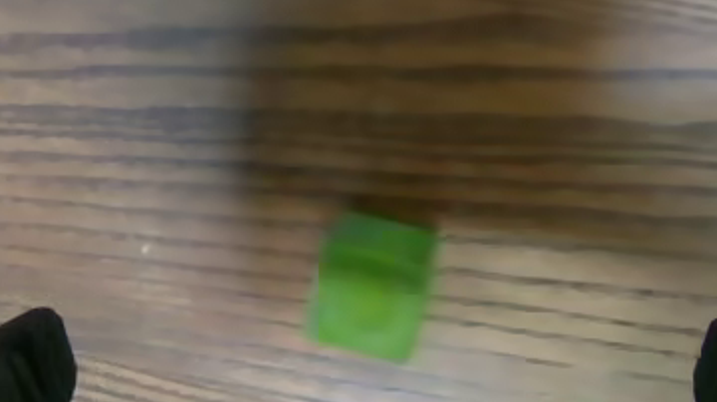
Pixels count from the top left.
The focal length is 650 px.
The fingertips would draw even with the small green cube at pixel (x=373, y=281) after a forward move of 0.045 meters.
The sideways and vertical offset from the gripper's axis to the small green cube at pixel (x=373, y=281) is 0.003 meters left and 0.024 meters down.
